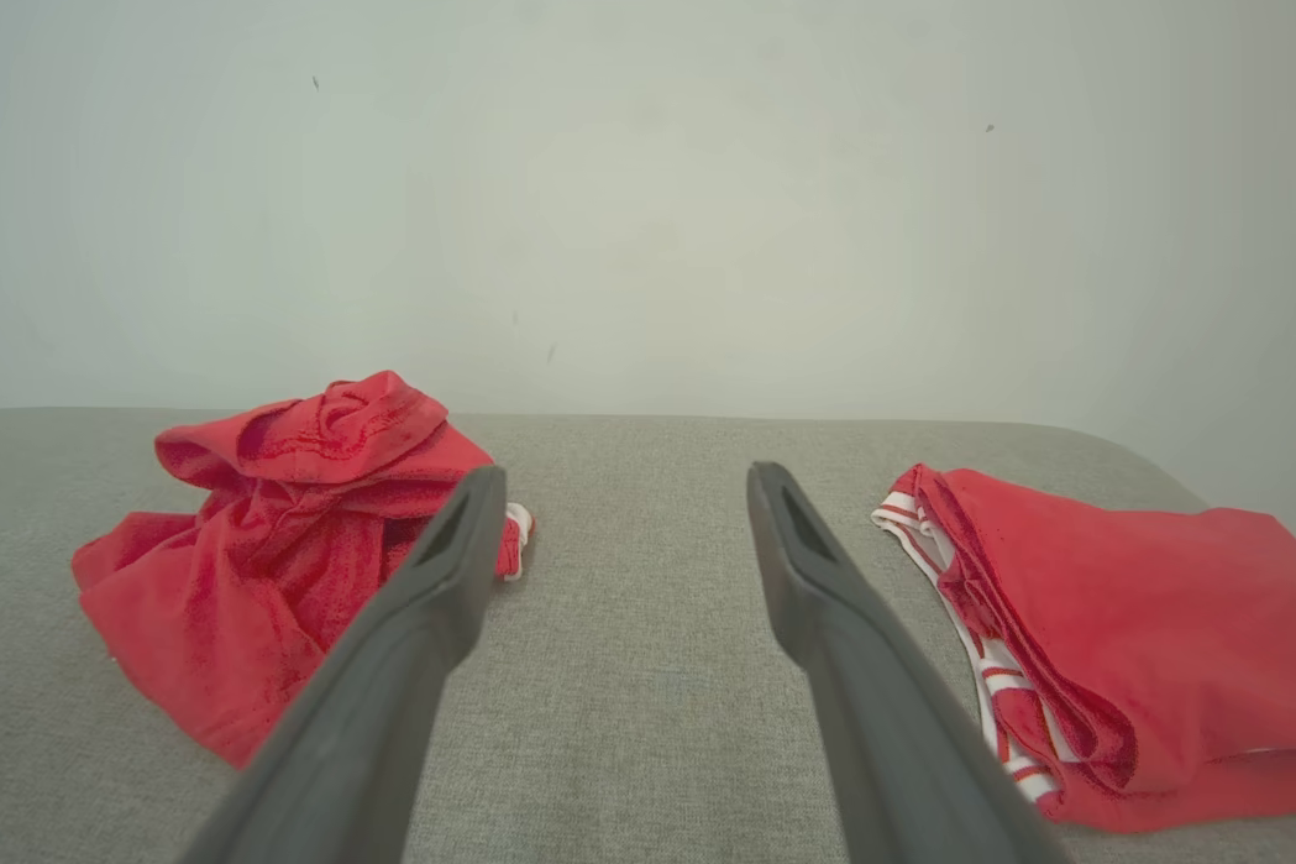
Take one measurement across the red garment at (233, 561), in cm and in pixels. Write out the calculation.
Real span ≈ 13.7 cm
Edge pixels: (135, 683), (386, 372)
Span in the image = √((386 − 135)² + (683 − 372)²) = 400 px
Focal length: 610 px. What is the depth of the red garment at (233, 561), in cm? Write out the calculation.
Distance from the camera = focal length × real span / span in the image = 610 × 13.7 / 400 = 20.9 cm
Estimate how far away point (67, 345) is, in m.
0.647
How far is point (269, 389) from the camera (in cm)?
65.3
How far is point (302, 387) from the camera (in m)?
0.648
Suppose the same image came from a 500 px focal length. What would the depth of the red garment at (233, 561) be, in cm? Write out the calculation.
Distance from the camera = focal length × real span / span in the image = 500 × 13.7 / 400 = 17.1 cm
